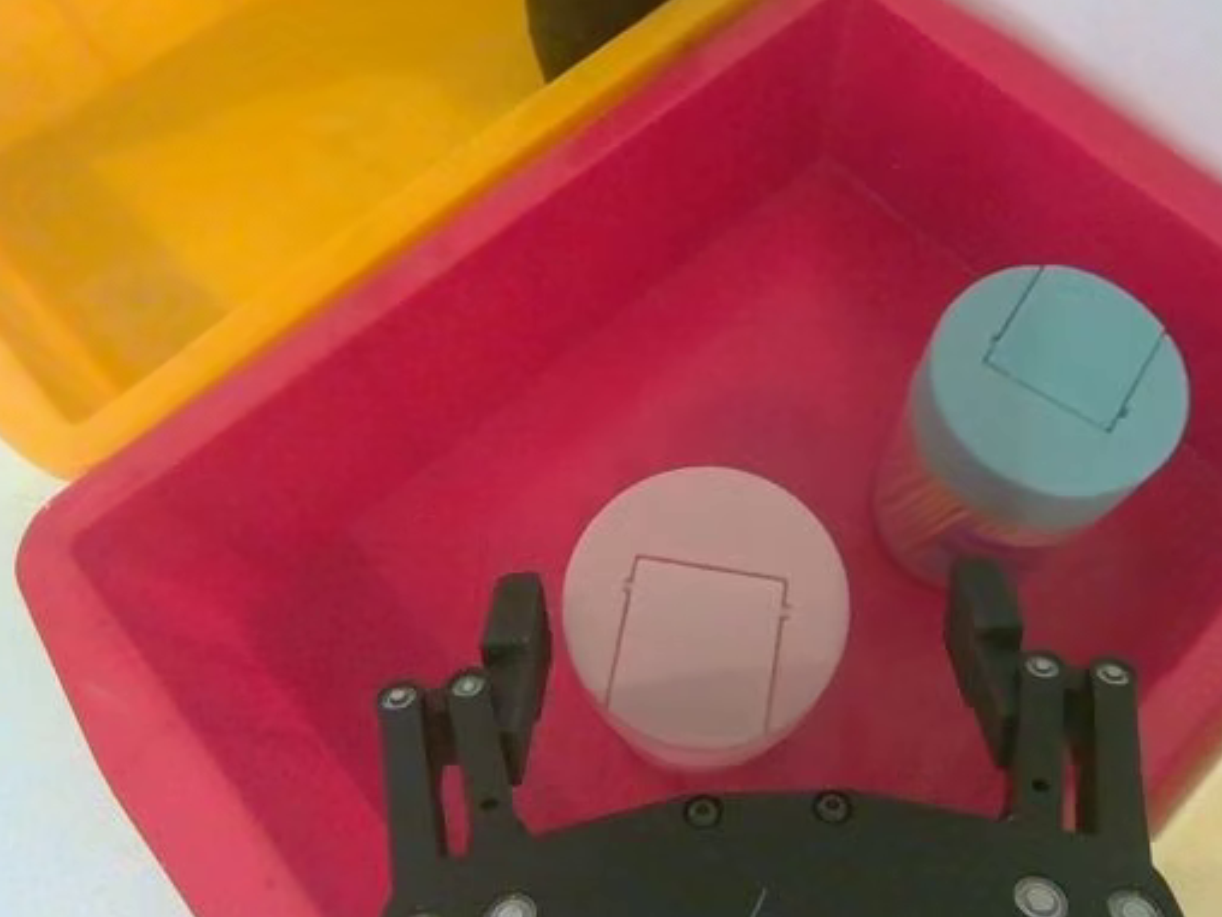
To grasp the pink jar at pixel (706, 617), the gripper must open about 4.8 centimeters.
Looking through the camera, the pink jar at pixel (706, 617) is about 15.9 centimeters away.
